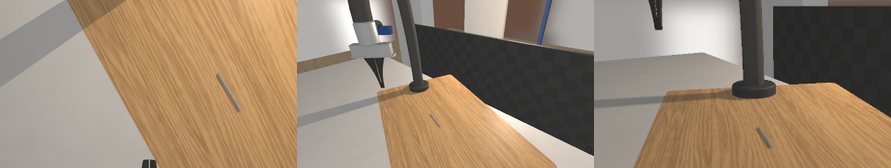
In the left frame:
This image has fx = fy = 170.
Query: The driver bit at <229, 91> is to the right of the end effector, true?
Result: yes
Query: in gripper-cam coordinates, is the driver bit at <229, 91> an up move or a down move?
Result: up
Query: How far is the driver bit at <229, 91> from where the picture was taken, in centimeters? Leave out the unit.
Result: 27.9
